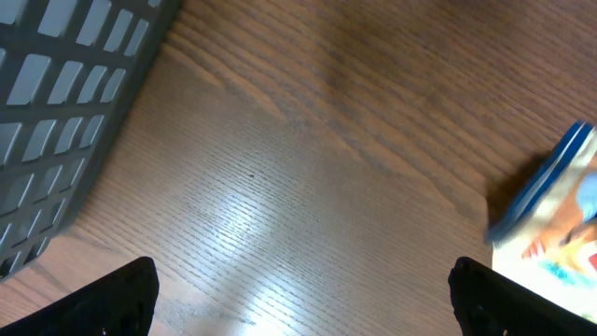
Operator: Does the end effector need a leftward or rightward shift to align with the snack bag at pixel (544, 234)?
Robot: right
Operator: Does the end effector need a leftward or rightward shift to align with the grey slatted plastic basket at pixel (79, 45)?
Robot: left
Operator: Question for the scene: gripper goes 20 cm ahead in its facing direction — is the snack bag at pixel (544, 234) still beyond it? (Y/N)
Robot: N
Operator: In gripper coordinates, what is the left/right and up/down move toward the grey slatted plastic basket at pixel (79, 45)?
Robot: left: 11.2 cm, up: 6.2 cm
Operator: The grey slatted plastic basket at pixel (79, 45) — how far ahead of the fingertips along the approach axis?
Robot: approximately 9.4 cm
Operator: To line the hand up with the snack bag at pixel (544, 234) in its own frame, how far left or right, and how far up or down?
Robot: right: 17.9 cm, down: 6.8 cm
